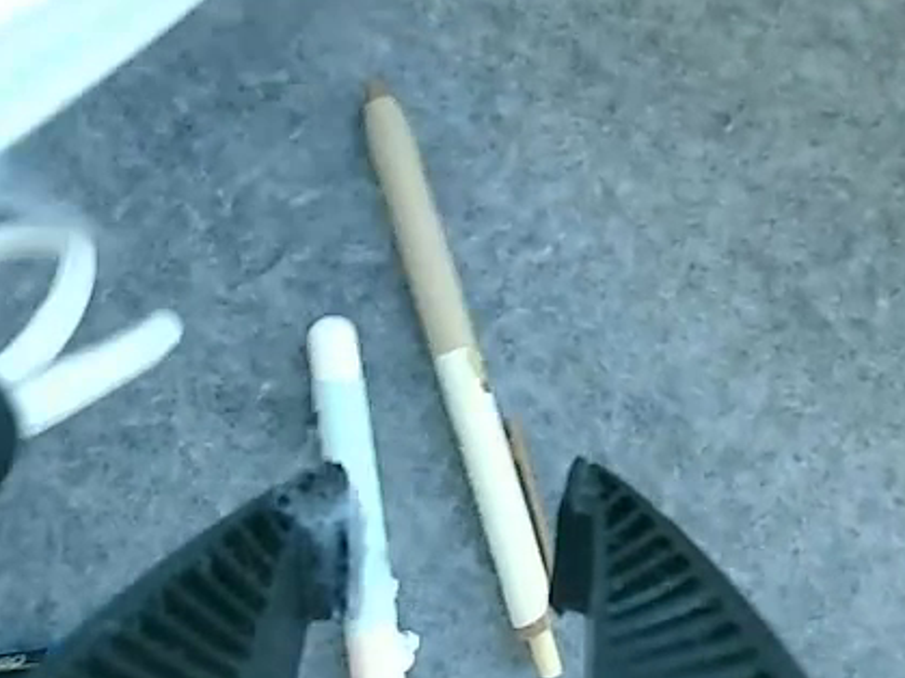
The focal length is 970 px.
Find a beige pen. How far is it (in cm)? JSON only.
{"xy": [448, 350], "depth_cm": 22.8}
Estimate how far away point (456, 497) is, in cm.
22.8
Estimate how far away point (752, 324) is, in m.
0.24
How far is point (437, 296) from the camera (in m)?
0.23
